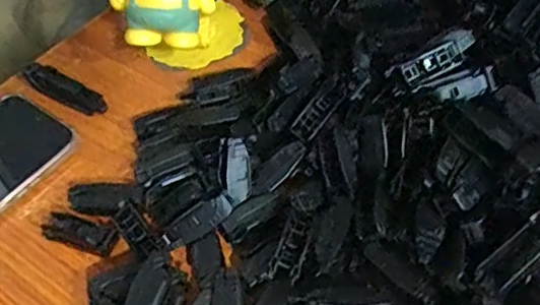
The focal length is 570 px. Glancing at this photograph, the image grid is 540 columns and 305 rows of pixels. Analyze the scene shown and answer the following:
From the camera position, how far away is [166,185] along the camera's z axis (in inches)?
14.82

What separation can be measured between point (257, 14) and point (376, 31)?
5.77 inches

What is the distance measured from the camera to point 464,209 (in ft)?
1.016

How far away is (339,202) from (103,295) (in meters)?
0.149

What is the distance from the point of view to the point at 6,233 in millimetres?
377

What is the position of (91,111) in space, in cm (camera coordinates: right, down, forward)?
(-13.6, -3.1, 43.5)

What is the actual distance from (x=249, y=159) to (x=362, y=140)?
7.4cm

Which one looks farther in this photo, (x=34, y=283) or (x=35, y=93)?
(x=35, y=93)

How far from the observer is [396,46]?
396 mm

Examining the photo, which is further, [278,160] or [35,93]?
[35,93]

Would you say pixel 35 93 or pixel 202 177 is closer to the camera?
pixel 202 177

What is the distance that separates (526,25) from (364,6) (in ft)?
0.372

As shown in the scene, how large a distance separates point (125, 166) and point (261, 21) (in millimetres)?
187

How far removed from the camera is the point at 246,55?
1.559 ft

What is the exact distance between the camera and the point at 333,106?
0.388m

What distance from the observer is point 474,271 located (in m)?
0.297

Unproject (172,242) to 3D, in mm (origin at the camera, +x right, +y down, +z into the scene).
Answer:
(-60, 55, 349)

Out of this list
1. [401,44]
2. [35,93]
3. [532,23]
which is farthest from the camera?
[35,93]

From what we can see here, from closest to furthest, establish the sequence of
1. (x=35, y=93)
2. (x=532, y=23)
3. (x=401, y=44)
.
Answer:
(x=532, y=23), (x=401, y=44), (x=35, y=93)

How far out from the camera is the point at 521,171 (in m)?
0.311

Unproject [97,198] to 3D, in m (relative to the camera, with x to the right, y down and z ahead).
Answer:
(-0.114, 0.031, 0.379)

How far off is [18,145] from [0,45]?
0.933 ft

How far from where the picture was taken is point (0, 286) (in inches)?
13.86
